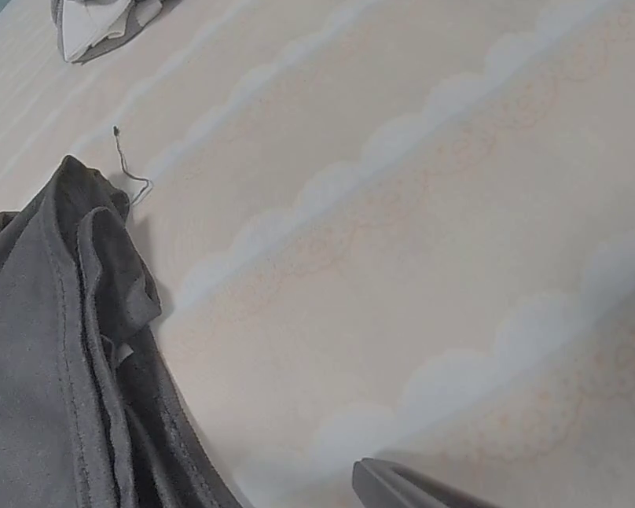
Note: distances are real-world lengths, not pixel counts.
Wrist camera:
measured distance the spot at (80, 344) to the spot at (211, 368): 4.6 centimetres
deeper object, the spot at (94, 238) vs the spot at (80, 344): the spot at (94, 238)
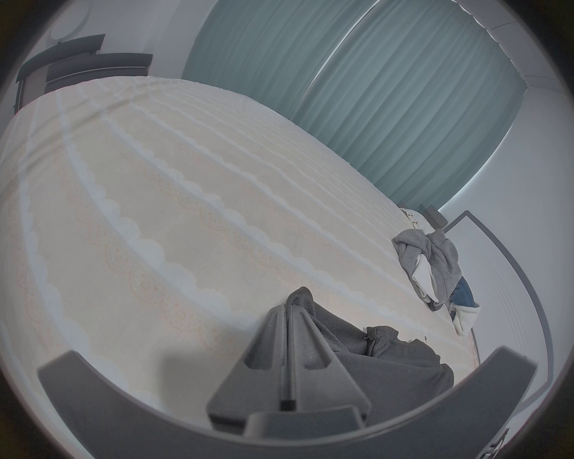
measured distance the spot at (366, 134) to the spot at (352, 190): 104.4 centimetres
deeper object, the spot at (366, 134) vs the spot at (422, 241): the spot at (366, 134)
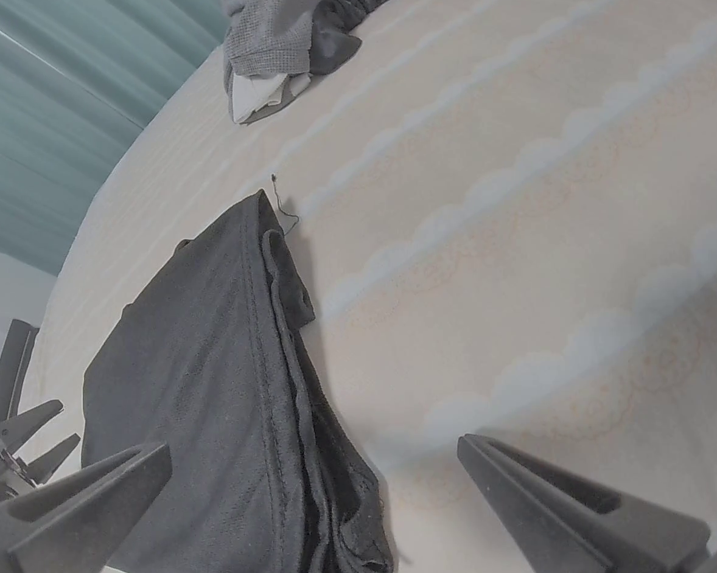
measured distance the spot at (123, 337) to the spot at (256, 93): 26.5 centimetres
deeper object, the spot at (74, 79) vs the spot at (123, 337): the spot at (74, 79)
